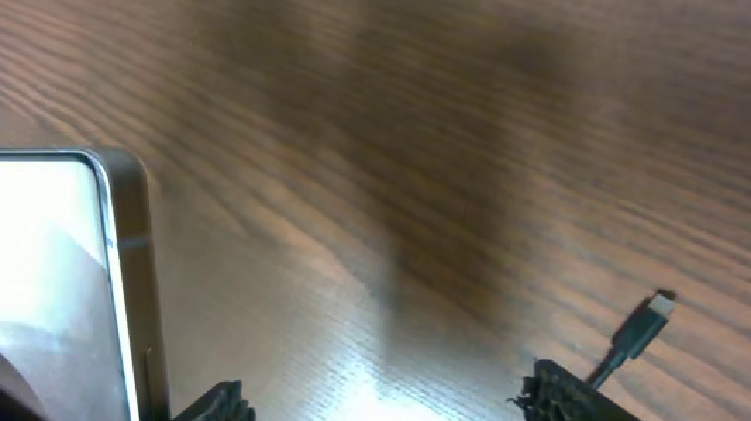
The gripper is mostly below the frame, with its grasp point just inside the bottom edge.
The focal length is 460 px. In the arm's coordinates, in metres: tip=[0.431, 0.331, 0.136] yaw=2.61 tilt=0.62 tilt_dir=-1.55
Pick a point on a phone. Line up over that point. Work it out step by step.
Phone: pixel (38, 280)
Where the gripper would land: (469, 341)
Gap right in the picture ≈ -0.048 m
Gap up in the picture ≈ 0.027 m
Picture right, in the arm's axes = (cos(yaw), sin(yaw)) = (cos(2.61), sin(2.61)) = (-0.862, 0.507)
Picture up, in the arm's axes = (-sin(yaw), cos(yaw)) = (-0.507, -0.862)
Move = gap right × picture right + gap up × picture up = -0.048 × (-0.862, 0.507) + 0.027 × (-0.507, -0.862) = (0.028, -0.048) m
New position = tip + move = (0.431, 0.331) + (0.028, -0.048) = (0.459, 0.283) m
Length of the move = √(0.028² + (-0.048)²) = 0.056 m
Already lined up (within 0.02 m)? 0.056 ≥ 0.02, so no
